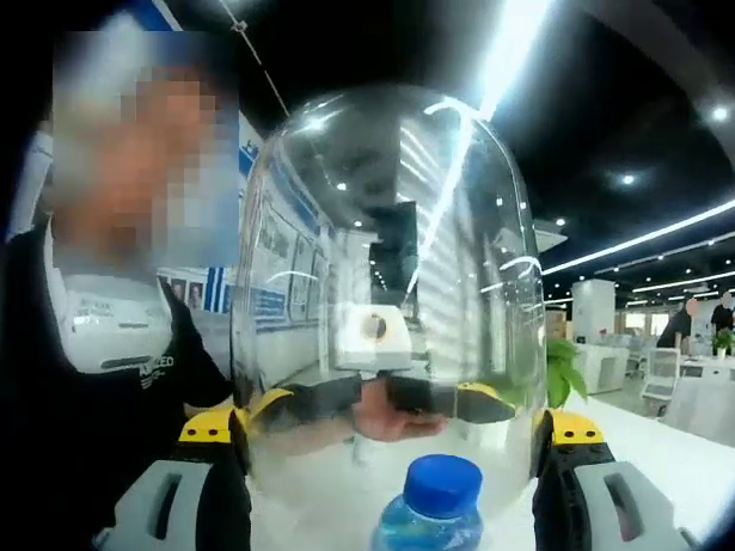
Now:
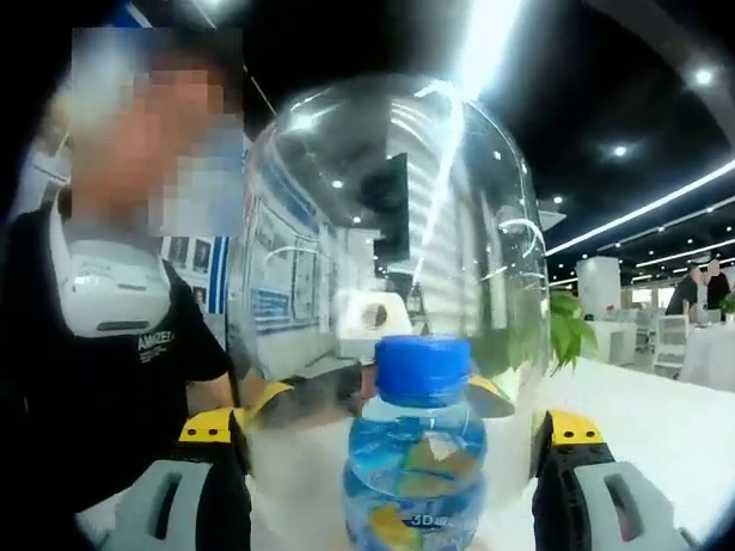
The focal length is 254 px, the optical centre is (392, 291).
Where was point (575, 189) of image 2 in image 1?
[579, 212]
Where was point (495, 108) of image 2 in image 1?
[507, 123]
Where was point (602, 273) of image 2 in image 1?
[598, 296]
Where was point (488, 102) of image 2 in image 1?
[500, 116]
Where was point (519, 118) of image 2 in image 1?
[533, 134]
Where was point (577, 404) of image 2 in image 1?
hidden
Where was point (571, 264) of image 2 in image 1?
[568, 285]
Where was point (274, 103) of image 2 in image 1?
[286, 101]
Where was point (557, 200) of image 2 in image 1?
[559, 222]
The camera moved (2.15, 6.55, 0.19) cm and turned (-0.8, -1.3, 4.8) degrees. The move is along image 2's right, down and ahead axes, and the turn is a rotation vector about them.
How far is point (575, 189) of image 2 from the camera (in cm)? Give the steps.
Same point in image 1: (579, 212)
Lens distortion: too large to triangulate
Depth: about 255.8 cm
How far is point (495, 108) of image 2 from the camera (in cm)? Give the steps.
Same point in image 1: (507, 123)
Lens distortion: too large to triangulate
Depth: about 176.2 cm
